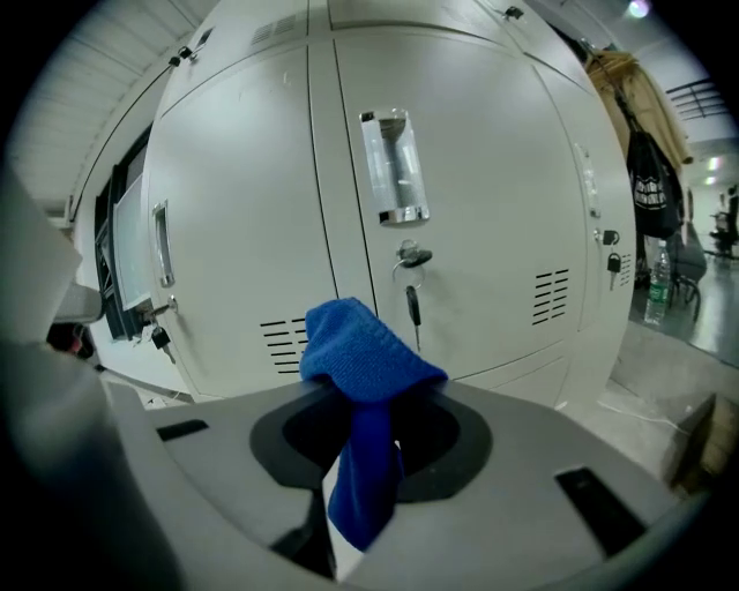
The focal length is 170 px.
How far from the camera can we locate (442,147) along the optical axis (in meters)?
0.12

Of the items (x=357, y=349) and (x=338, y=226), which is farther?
(x=338, y=226)

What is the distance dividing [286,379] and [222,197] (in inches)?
8.04

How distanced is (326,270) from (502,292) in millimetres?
174

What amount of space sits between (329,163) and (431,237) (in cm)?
10.8

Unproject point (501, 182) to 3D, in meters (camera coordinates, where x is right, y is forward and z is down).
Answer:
(0.126, 0.130, -0.105)

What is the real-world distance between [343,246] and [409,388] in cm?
11.6

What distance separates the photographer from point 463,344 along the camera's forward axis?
0.17 meters

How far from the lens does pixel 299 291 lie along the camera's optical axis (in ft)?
0.50

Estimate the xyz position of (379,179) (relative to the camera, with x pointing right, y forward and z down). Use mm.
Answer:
(6, 131, -93)

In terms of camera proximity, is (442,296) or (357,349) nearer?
(357,349)

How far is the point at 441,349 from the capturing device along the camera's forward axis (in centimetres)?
16.5

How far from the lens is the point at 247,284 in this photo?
0.15m

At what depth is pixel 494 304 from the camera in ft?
0.51

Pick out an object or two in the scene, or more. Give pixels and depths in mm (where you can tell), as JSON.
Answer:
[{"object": "clear recessed handle", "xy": [392, 166]}, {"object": "lock", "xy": [412, 255]}, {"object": "blue terry cloth", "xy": [360, 367], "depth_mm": 80}, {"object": "pale grey metal locker doors", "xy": [485, 219], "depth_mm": 138}]

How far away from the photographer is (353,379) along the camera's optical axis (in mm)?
80

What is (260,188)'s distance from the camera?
13.0cm

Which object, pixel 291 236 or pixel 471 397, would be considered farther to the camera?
pixel 291 236
